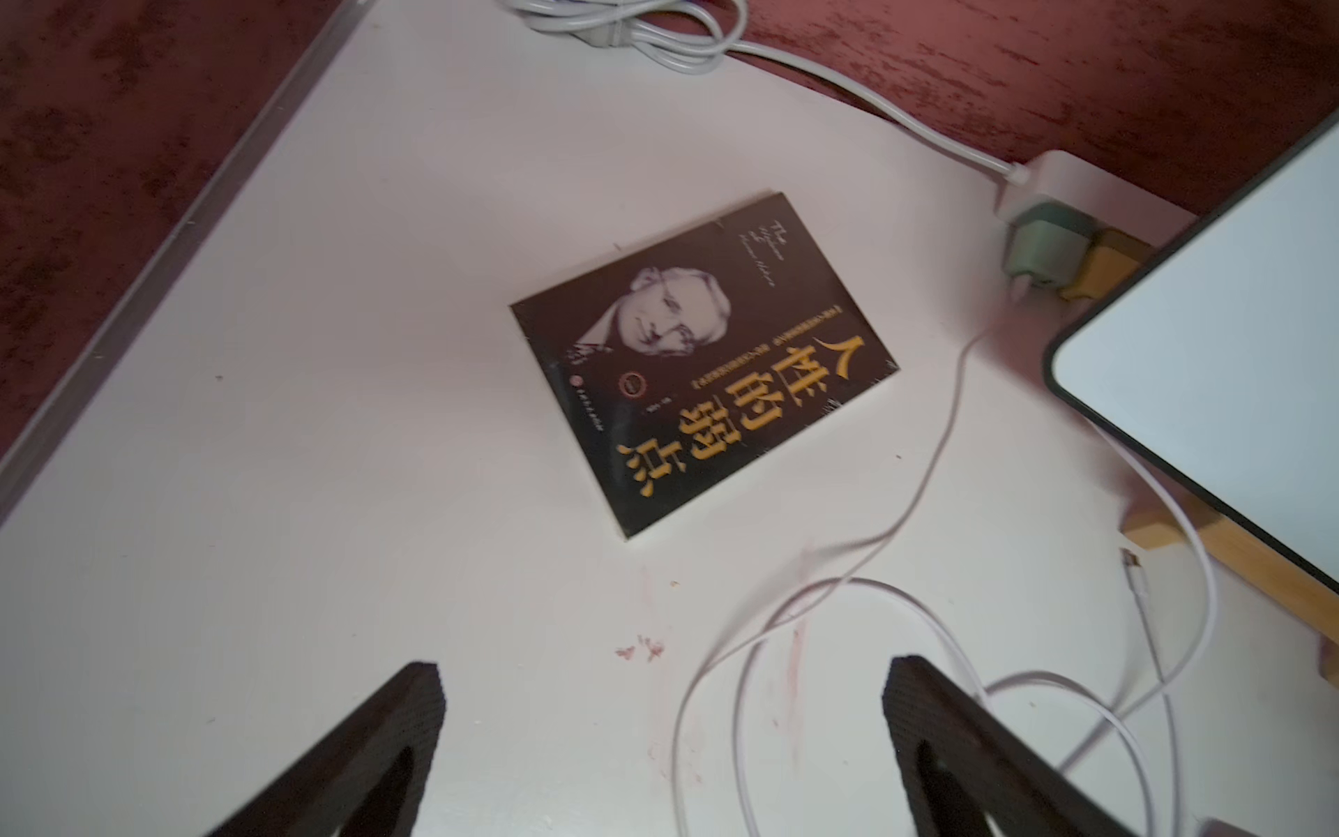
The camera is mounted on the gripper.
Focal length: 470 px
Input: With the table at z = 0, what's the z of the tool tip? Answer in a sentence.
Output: To bring its tips level with the table, the hand must descend 16.8 cm.
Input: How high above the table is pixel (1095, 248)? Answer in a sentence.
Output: Pixel (1095, 248) is 3.7 cm above the table.
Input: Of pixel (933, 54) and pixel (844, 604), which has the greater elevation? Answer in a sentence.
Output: The one that's higher is pixel (933, 54).
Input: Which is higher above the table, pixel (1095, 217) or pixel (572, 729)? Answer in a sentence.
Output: The one that's higher is pixel (1095, 217).
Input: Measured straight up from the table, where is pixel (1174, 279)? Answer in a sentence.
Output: Pixel (1174, 279) is 11.4 cm above the table.
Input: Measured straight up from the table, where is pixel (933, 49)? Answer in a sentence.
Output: Relative to the table, the height of pixel (933, 49) is 4.9 cm.
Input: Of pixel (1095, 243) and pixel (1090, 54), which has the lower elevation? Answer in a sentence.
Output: The one that's lower is pixel (1095, 243).
